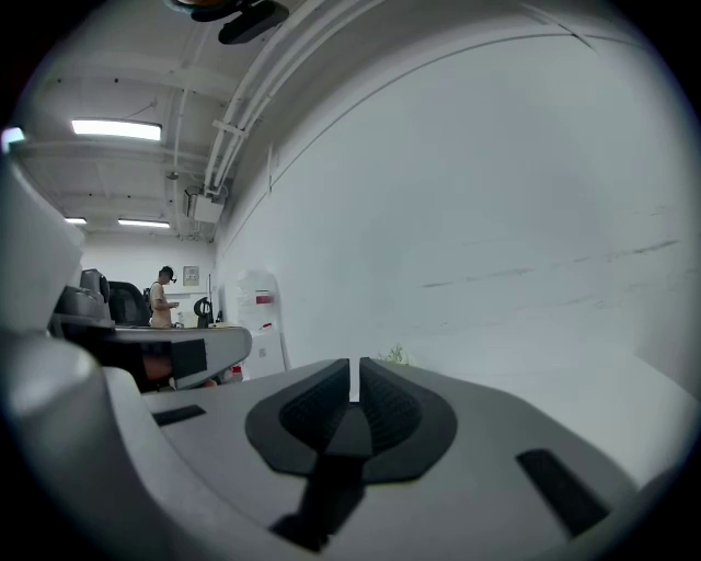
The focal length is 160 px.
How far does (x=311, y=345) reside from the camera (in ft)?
3.006

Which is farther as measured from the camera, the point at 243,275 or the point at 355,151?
the point at 243,275

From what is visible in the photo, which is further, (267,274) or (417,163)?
(267,274)

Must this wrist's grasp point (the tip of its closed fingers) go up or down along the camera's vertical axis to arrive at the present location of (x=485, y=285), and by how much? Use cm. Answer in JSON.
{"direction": "up", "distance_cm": 3.3}

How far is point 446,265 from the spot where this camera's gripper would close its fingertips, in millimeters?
474

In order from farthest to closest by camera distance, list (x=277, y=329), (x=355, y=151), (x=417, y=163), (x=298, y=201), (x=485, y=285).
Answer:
(x=277, y=329), (x=298, y=201), (x=355, y=151), (x=417, y=163), (x=485, y=285)

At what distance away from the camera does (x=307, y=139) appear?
100.6cm

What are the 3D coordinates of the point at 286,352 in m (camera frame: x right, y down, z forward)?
(-0.494, 0.554, 1.136)

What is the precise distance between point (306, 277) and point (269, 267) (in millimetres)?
560

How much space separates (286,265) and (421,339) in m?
0.952

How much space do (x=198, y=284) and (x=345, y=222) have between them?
5.508 meters

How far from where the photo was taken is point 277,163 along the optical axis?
4.340 ft

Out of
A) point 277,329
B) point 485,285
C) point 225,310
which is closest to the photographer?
point 485,285

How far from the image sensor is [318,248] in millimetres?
869

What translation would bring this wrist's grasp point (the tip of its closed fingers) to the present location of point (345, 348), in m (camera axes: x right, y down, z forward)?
(-0.026, 0.277, 0.632)

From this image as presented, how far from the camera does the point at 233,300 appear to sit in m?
2.417

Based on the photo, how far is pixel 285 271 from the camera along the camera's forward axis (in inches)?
44.01

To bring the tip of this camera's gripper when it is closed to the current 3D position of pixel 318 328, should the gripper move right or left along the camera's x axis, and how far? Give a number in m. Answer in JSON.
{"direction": "left", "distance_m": 0.180}

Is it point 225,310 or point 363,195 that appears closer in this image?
point 363,195

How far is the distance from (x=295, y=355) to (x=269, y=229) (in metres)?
1.041

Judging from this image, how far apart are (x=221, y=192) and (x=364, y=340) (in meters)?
3.617

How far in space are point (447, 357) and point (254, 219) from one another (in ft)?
6.664

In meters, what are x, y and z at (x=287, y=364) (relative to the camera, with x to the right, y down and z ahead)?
(-0.495, 0.656, 1.137)

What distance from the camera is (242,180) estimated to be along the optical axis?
2.260 metres

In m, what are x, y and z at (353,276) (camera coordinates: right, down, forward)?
(0.003, -0.006, 0.710)

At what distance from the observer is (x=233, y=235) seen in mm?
2381

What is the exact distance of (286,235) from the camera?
1.112 metres
